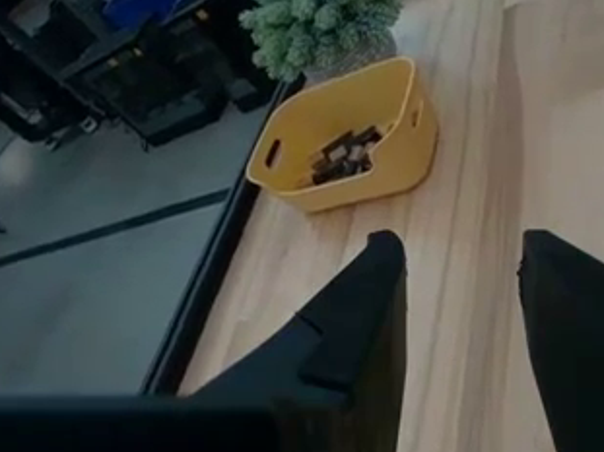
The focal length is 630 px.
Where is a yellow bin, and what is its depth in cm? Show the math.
Pixel: (375, 97)
Edges: (249, 179), (434, 110)
Apparent size = √((434 - 249)² + (179 - 110)²) = 197 px
True size ≈ 16.3 cm
Distance from the camera = focal length · true size / apparent size = 630 · 16.3 / 197 = 52.1 cm
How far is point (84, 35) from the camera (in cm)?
342.3
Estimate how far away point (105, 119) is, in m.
3.816
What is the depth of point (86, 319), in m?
2.379
